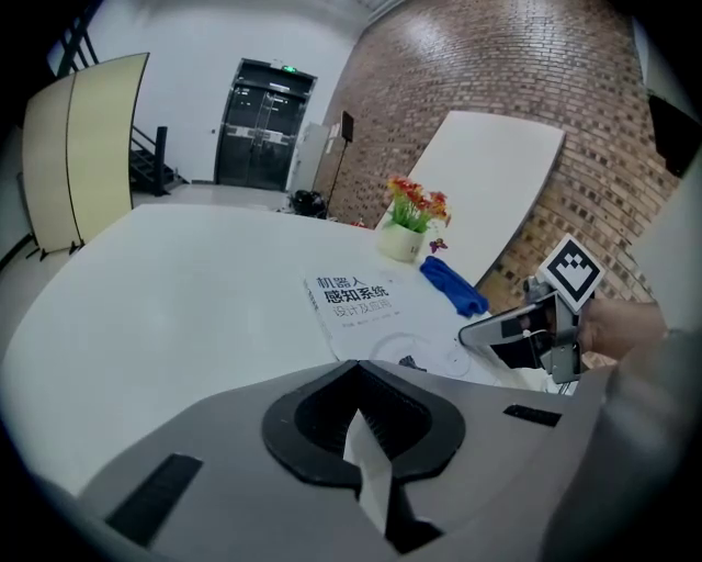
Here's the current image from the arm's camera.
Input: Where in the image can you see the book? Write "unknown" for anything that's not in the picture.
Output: x=358, y=299
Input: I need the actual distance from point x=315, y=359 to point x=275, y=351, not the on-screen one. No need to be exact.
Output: roughly 0.03 meters
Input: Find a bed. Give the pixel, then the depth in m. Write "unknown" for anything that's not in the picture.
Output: unknown
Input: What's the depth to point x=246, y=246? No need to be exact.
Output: roughly 0.23 meters
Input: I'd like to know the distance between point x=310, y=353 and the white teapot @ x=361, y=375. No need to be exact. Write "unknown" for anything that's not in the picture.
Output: unknown
